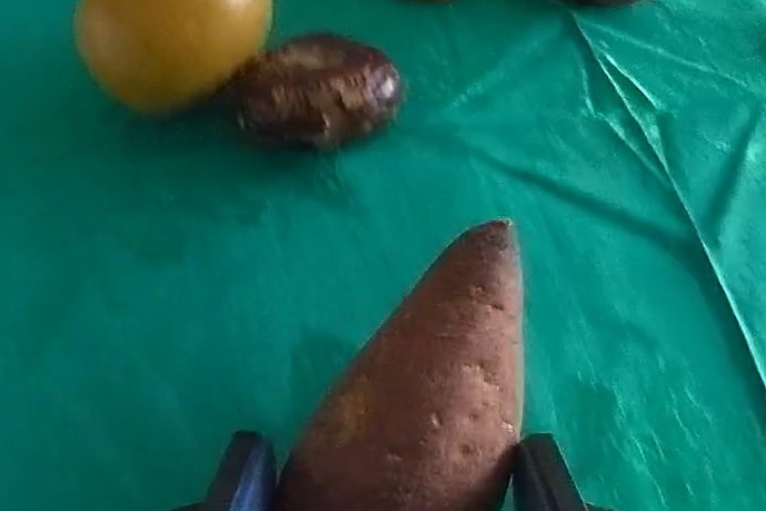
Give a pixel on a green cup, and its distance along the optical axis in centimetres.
I'd need a view that shows the green cup, and this one doesn't.
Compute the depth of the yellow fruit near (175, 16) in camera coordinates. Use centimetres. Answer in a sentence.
It's about 15.1cm away.
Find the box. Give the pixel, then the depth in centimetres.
The camera can't see the box from here.
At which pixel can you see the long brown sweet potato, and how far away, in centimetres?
(398, 429), 11.1cm
